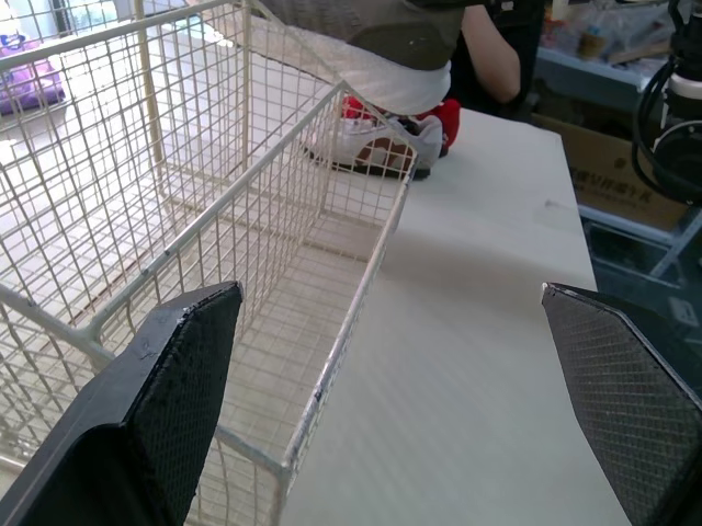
Prompt: If I'm looking through this camera, how far away is the spot at 441,73 (mm)?
Response: 372 millimetres.

Prompt: quick q: the spot at 598,364 under 40 millimetres from the cam? Yes or no?
Response: No.

Prompt: How far do you reckon the spot at 421,363 is from the spot at 411,134 (mm)?
Response: 282 millimetres.

Prompt: How far back from the lens is the spot at 411,134 (mm)?
Response: 485 millimetres.

Prompt: Distance of the spot at 671,487 from the lens (mm)?
Response: 60 millimetres.

Prompt: For this image, determine the depth of the spot at 532,219. Report lengths in mm.
Response: 486 millimetres.

Prompt: Between the spot at 671,487 and the spot at 441,73, what's the distance (mm)?
Response: 369 millimetres.

Prompt: Determine whether the spot at 461,359 is positioned at a distance of less than 170 millimetres from the camera. Yes or no?
Response: No.

